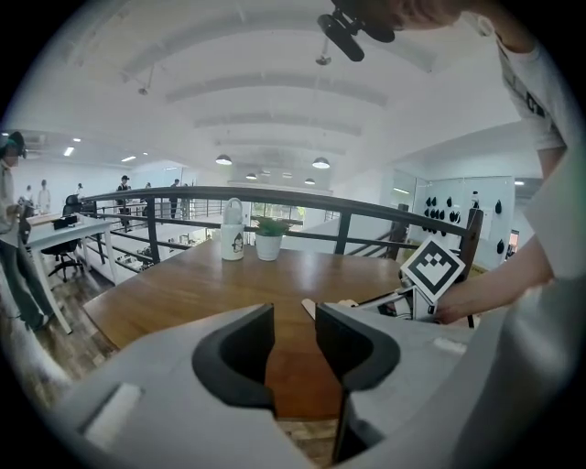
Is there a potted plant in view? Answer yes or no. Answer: Yes.
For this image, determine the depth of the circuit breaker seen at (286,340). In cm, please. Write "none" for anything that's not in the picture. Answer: none
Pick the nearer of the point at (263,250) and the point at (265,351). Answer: The point at (265,351).
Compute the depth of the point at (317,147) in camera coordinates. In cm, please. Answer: Approx. 408.0 centimeters.
